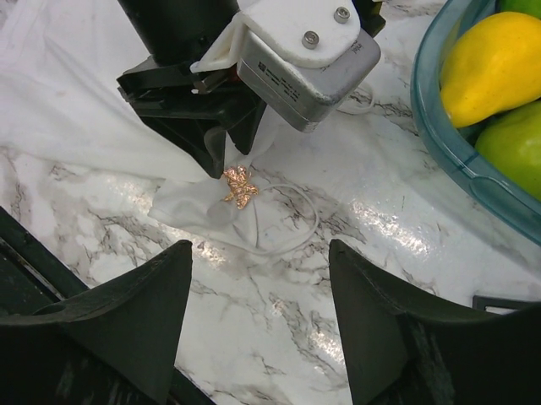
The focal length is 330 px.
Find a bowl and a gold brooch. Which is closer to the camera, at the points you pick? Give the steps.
Bowl: pixel (450, 145), depth ≈ 21.4 cm
Gold brooch: pixel (237, 176), depth ≈ 30.9 cm
Depths: 21.4 < 30.9
Answer: bowl
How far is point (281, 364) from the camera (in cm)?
30.4
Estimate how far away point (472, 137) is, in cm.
27.5
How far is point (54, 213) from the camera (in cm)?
34.5
